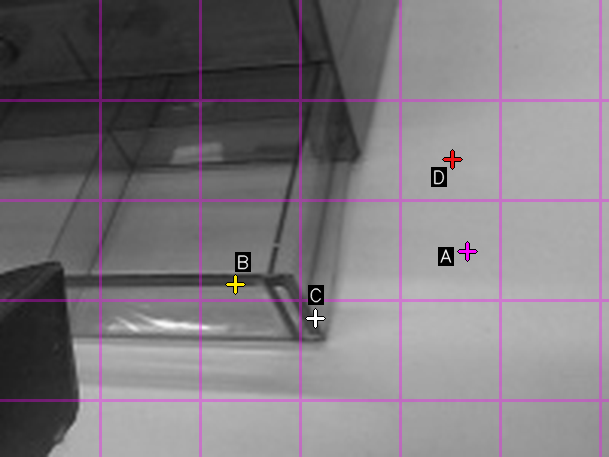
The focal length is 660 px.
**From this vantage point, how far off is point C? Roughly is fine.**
16 cm

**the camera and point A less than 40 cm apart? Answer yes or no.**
yes

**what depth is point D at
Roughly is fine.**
20 cm

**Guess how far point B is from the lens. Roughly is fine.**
15 cm

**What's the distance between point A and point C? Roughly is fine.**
5 cm

